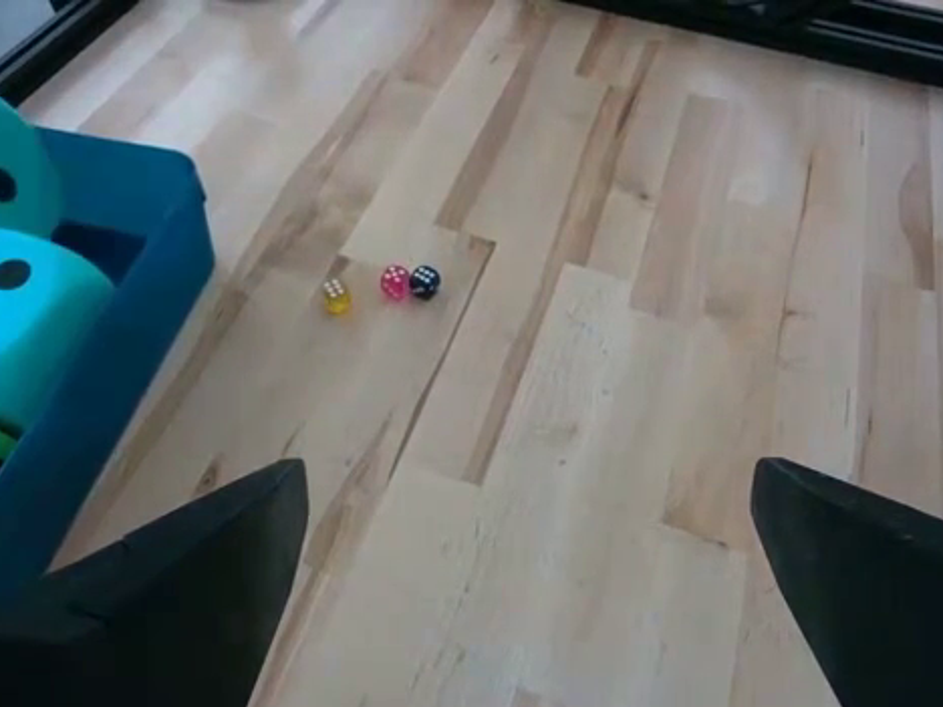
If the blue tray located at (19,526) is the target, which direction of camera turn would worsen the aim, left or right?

right

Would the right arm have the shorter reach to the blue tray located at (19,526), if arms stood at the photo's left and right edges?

no

